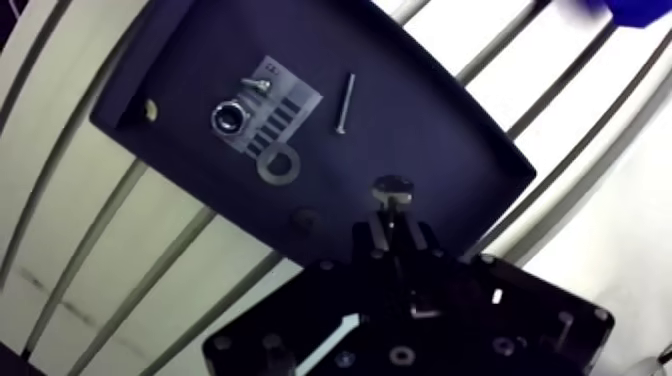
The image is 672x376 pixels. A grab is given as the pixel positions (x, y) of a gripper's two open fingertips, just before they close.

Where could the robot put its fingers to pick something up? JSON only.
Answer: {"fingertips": [[203, 91], [260, 138]]}

